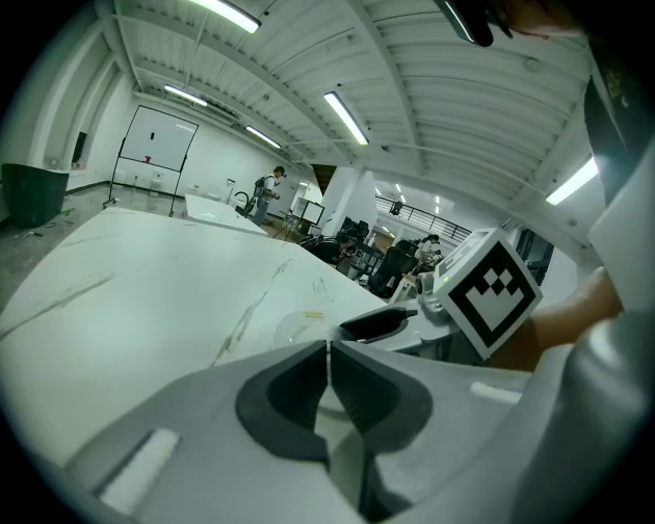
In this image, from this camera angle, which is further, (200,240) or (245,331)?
(200,240)

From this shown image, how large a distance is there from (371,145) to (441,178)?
1.612m

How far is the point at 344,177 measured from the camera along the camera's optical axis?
12.844ft

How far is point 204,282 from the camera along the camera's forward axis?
0.200m

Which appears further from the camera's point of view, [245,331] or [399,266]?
[399,266]

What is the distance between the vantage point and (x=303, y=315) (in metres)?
0.225

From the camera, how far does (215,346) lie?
0.410ft

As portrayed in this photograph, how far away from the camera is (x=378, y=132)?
7.683ft

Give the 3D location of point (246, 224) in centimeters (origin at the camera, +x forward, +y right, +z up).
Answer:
(161.9, -90.3, 42.6)

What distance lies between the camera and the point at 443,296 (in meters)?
0.105

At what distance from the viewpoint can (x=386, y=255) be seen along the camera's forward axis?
80.31 inches

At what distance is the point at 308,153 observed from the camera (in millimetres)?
4251

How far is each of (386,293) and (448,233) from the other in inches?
181.09

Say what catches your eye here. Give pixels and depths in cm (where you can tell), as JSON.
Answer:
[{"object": "plate", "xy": [294, 329], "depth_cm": 19.5}, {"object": "green bin", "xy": [34, 190]}]

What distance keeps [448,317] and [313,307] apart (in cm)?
22.0

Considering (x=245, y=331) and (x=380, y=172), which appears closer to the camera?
(x=245, y=331)

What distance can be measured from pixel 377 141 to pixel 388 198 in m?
2.408

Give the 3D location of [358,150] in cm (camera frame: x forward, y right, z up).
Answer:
(331.4, 74.8, 273.9)
